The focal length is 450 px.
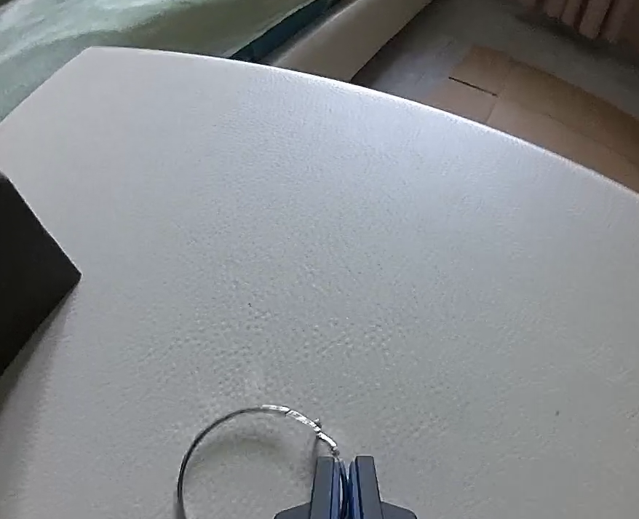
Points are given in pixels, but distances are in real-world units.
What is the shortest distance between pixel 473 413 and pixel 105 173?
7.35 inches

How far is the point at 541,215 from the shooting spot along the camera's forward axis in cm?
17.0

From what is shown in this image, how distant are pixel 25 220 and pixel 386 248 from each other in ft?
0.428

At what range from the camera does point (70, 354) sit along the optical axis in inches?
5.67

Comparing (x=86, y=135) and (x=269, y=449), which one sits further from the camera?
(x=86, y=135)

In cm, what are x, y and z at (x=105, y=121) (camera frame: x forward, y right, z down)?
(21.9, -11.5, -8.1)

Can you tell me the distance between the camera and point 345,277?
0.156 meters

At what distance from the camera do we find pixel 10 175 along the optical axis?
8.04 inches

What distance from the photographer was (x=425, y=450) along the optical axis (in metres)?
0.121

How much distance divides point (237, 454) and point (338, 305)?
5.9 centimetres

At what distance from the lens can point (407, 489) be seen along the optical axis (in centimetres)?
11.5

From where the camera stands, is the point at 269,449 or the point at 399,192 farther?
the point at 399,192

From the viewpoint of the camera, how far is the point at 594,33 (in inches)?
43.47

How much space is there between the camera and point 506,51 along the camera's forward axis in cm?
109.6

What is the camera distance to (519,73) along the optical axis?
3.378 ft

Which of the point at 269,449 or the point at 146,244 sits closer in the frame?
the point at 269,449

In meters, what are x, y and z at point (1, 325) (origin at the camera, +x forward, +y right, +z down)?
(0.140, -0.122, 0.018)

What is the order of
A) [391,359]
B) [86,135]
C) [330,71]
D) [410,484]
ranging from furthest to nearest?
[330,71] → [86,135] → [391,359] → [410,484]

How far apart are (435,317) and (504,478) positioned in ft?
0.188

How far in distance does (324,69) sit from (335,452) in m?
0.685

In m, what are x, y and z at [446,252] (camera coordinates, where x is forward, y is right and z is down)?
(0.161, 0.046, -0.004)

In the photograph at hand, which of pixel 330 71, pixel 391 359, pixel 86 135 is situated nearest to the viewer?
pixel 391 359

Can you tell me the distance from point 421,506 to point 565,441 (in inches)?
2.05
